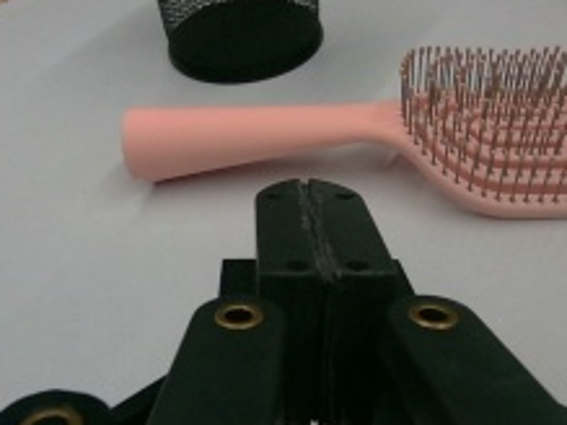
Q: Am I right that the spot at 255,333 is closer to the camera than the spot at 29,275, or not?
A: Yes
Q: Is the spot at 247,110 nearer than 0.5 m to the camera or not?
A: Yes
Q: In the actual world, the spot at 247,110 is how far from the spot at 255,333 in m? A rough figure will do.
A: 0.16 m
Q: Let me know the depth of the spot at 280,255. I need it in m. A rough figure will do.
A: 0.08 m
